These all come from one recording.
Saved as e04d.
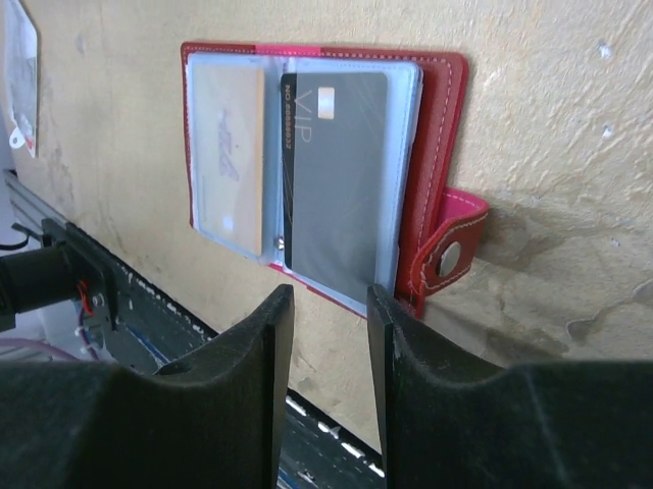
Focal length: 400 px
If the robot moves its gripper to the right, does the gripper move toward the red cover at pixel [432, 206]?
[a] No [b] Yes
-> [b]
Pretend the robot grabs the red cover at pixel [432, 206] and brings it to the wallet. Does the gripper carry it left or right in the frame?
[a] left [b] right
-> [a]
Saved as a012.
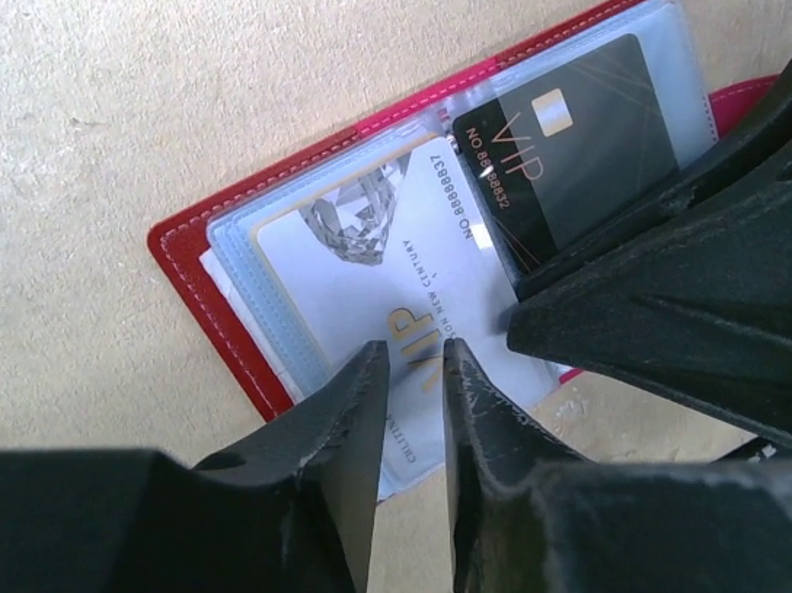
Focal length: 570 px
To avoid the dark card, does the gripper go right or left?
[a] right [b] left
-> [b]
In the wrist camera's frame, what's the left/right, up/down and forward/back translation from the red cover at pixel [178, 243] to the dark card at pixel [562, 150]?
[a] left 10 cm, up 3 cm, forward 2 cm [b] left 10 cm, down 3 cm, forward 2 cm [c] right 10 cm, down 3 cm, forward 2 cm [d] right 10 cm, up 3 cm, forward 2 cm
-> [d]
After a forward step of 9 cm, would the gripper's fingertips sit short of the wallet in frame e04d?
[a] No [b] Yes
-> [a]
